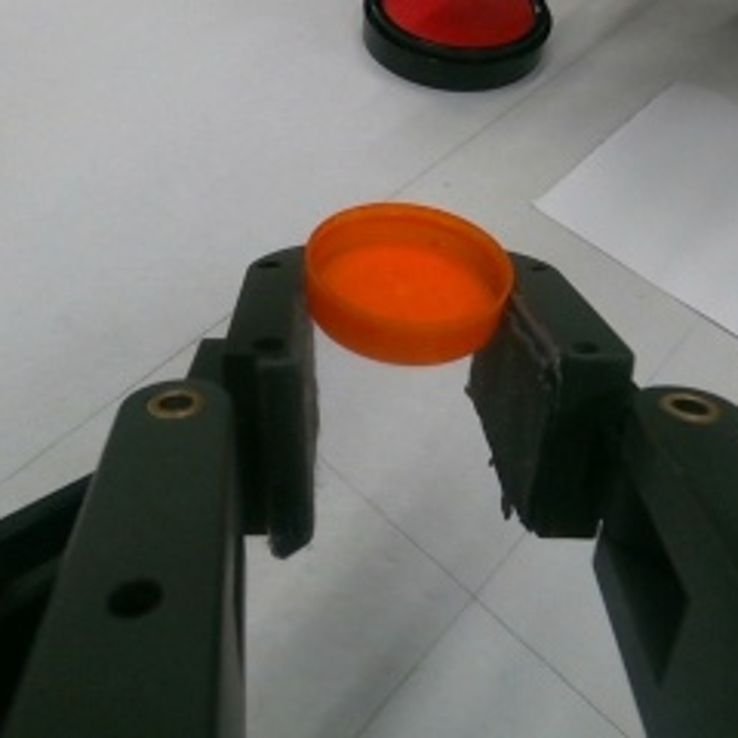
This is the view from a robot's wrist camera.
1 cm of clearance, enough for the orange cap at <410, 284>?
No.
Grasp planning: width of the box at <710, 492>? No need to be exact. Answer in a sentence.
I can't tell, because I don't see any box.
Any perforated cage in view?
No.
